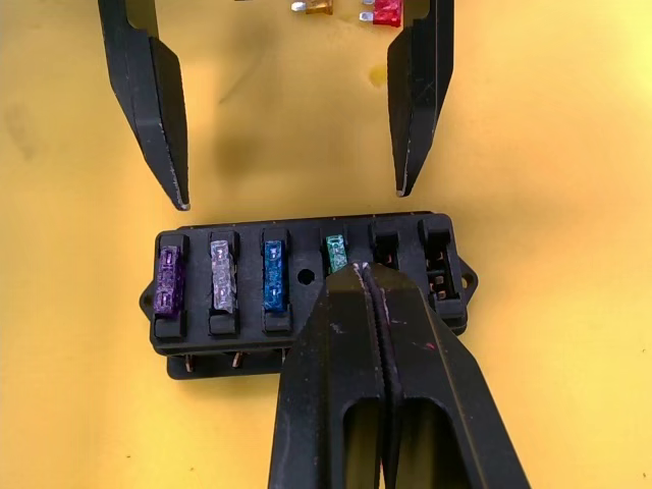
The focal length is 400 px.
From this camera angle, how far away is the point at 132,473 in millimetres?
121

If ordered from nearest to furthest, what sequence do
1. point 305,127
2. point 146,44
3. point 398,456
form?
point 398,456 < point 146,44 < point 305,127

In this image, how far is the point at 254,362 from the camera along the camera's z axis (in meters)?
0.123

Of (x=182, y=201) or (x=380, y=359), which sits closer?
(x=380, y=359)

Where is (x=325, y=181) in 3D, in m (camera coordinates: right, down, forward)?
(0.000, -0.023, 0.152)

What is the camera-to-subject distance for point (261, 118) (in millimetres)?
162

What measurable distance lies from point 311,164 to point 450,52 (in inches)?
2.47

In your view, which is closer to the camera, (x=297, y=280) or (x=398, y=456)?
(x=398, y=456)

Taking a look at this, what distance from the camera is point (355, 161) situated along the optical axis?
0.508 feet

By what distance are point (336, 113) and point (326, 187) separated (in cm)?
3.4

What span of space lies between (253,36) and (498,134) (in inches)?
4.47

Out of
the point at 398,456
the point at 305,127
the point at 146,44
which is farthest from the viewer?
the point at 305,127

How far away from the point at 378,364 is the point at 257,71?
0.147 meters

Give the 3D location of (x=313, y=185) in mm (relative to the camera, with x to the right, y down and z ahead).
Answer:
(-4, -22, 152)

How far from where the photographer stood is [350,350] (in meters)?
0.062

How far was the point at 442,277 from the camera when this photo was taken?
12.1cm

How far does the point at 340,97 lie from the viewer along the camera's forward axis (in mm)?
165

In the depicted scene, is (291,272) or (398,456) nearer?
(398,456)

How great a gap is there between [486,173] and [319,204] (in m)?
0.064

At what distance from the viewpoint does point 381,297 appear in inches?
2.91

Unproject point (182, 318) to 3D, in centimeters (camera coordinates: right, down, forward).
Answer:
(-4.0, 2.1, 11.3)

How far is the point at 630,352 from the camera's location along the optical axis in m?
0.129

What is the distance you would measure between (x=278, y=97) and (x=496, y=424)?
147mm
